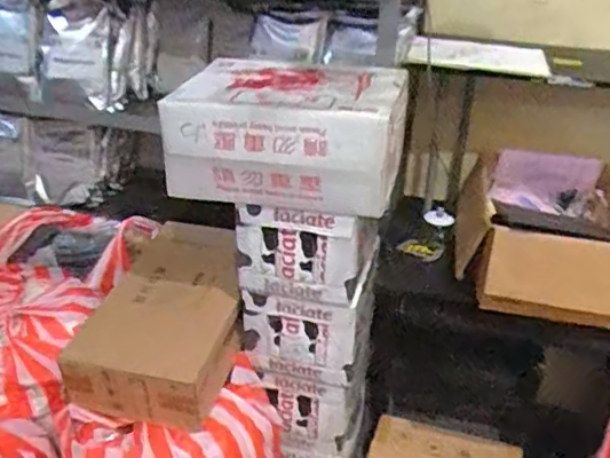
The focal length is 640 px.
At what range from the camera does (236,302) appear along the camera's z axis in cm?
127.3

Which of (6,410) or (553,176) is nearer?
(6,410)

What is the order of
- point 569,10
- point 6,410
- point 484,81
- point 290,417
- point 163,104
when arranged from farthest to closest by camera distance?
point 569,10 > point 484,81 > point 290,417 > point 6,410 > point 163,104

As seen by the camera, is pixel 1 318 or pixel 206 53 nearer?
pixel 1 318

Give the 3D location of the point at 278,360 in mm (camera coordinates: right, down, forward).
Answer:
(-54, 271, 1324)

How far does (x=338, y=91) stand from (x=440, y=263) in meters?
0.598

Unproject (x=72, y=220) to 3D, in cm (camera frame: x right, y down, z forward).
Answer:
(-56.8, -2.1, 156.5)

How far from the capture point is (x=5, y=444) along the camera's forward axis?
1170 mm

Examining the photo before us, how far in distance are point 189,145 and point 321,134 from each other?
238 millimetres

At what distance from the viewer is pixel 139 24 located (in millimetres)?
1653

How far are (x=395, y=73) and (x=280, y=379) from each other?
66.7 cm

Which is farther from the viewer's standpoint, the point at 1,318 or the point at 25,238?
the point at 25,238

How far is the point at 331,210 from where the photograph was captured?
3.715 ft

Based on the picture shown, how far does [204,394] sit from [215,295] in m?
0.217

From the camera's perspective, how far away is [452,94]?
60.08 inches

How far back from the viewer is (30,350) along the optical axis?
1298 millimetres

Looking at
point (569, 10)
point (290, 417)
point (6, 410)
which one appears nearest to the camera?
point (6, 410)

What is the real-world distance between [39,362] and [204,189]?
50.2cm

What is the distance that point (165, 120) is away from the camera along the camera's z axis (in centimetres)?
109.3

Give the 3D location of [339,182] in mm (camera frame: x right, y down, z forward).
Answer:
(59, -79, 1098)

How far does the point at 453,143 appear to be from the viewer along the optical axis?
1.663 meters

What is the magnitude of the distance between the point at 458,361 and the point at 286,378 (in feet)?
2.019

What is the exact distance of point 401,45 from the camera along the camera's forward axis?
149.8 centimetres
